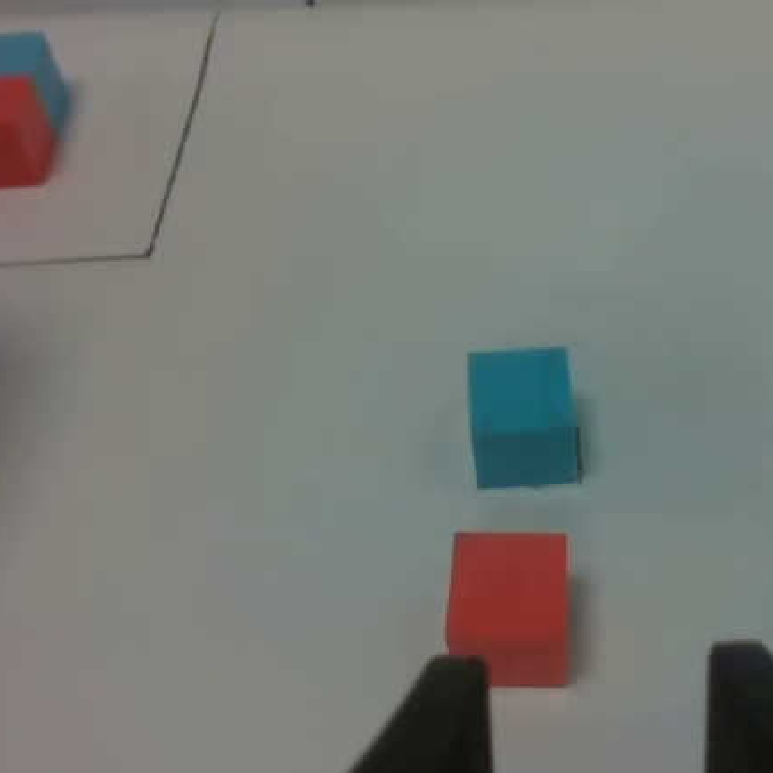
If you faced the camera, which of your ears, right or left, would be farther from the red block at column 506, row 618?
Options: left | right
right
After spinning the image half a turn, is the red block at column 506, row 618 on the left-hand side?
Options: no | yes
yes
